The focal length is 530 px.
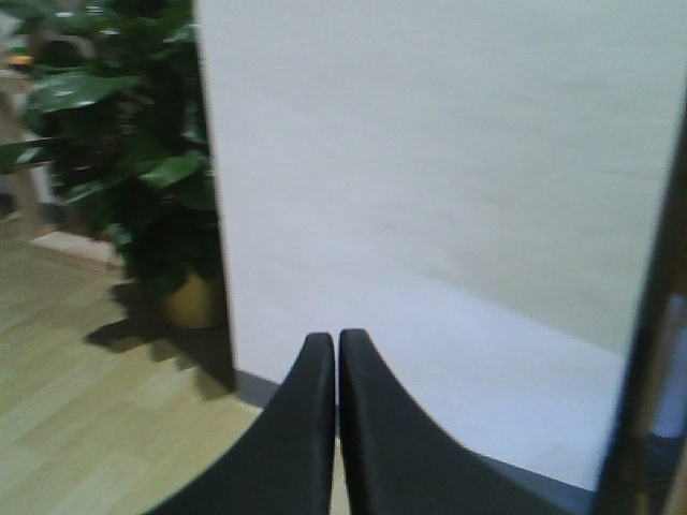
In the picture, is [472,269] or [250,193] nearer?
[472,269]

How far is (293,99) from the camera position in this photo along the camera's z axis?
110.6cm

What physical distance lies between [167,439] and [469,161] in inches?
41.72

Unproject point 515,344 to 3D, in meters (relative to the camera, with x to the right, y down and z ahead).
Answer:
(0.371, 0.225, 1.082)

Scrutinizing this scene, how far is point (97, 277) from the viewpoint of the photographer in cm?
225.9

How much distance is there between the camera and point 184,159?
1409mm

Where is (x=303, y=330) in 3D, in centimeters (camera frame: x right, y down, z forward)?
(-7.4, 24.5, 134.0)

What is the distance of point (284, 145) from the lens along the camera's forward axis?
45.60 inches

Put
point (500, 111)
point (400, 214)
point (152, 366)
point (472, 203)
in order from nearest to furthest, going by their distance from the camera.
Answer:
point (500, 111)
point (472, 203)
point (400, 214)
point (152, 366)

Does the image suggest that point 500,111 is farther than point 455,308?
No

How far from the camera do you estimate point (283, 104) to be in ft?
3.681

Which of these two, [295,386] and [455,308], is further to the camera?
[455,308]

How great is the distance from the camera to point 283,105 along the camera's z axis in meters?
1.123

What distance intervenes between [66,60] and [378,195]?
3.146 ft

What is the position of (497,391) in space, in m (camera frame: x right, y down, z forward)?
(0.353, 0.337, 1.146)

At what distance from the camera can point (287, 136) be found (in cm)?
114.7

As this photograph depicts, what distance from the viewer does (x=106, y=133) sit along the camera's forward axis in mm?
1446

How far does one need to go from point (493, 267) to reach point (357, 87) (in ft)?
1.439

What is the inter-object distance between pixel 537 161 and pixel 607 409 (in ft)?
1.711

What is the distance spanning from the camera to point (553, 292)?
100.5 centimetres

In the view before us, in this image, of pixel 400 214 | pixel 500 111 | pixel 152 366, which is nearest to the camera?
pixel 500 111

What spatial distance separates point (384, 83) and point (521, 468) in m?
0.896

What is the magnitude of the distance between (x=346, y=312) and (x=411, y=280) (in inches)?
7.90
